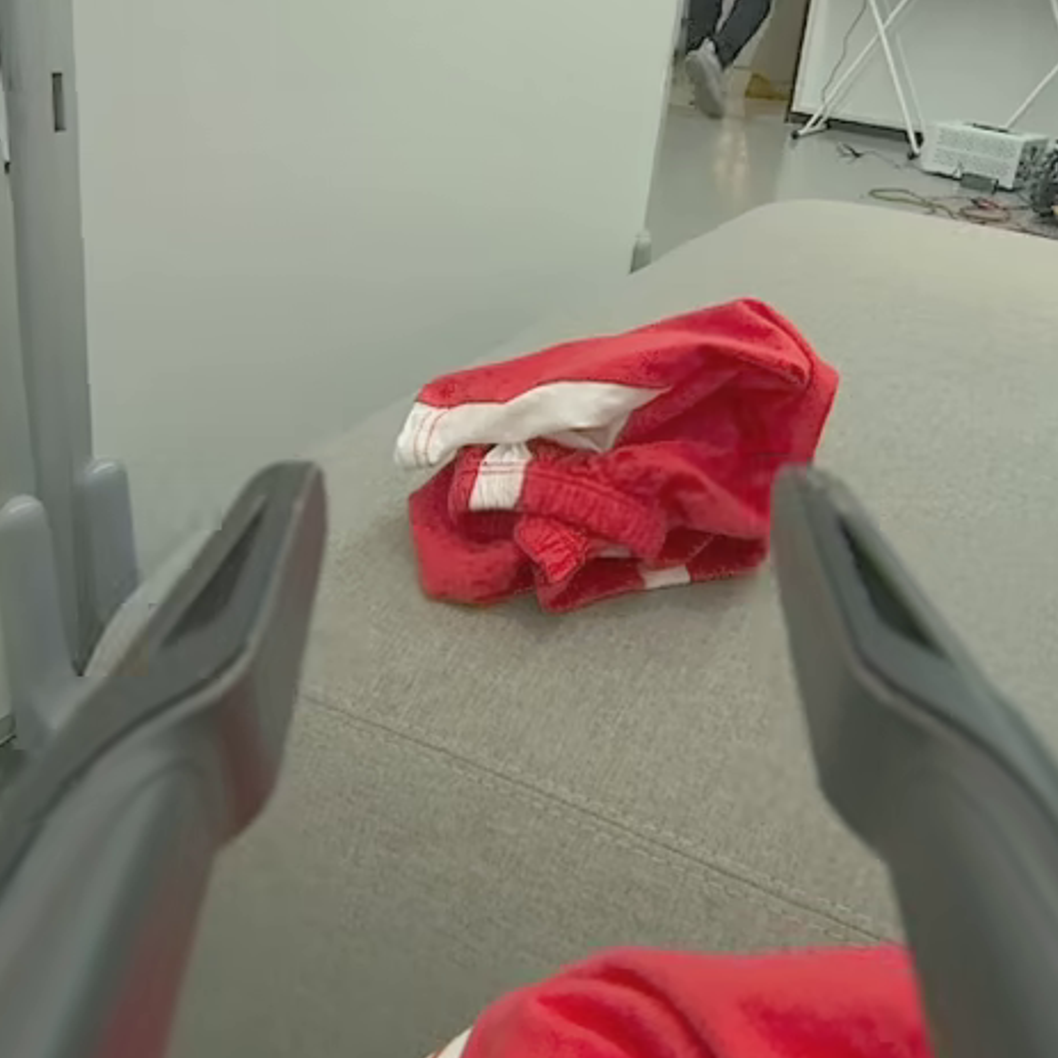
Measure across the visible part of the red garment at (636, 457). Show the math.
Physical size ≈ 17.0 cm
Edges: (411, 503), (826, 420)
Size in the image = √((826 - 411)² + (503 - 420)²) = 423 px
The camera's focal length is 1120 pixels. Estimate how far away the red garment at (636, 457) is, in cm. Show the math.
Distance from the camera = focal length × physical size / size in the image = 1120 × 17.0 / 423 = 45.0 cm
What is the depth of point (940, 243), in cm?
103.7
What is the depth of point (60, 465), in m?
0.74
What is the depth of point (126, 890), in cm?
6.7
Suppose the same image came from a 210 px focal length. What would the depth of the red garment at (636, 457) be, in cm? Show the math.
Distance from the camera = focal length × physical size / size in the image = 210 × 17.0 / 423 = 8.4 cm
